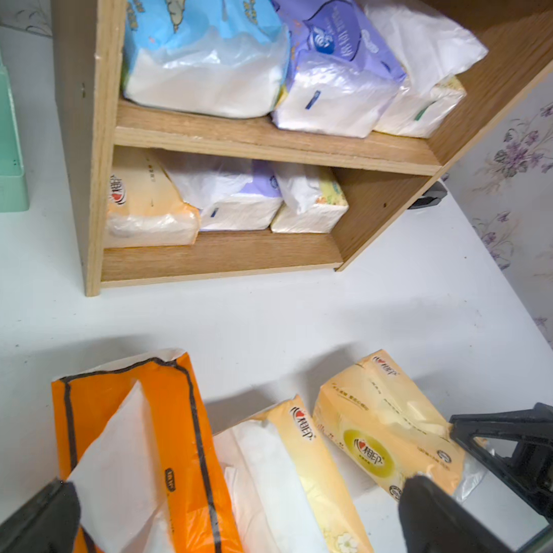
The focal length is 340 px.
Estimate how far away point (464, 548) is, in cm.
7.1
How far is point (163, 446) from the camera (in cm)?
21.0
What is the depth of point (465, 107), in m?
0.30
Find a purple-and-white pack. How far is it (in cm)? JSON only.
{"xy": [347, 74], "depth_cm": 22.5}
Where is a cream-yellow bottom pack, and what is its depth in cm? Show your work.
Location: (374, 413)
Edge pixels: (363, 469), (432, 406)
Span in pixels = sqrt((432 - 363)^2 + (469 - 406)^2) = 93 px
True span: about 8.4 cm
Distance = focal length * true span / span in pixels = 340 * 8.4 / 93 = 30.7 cm
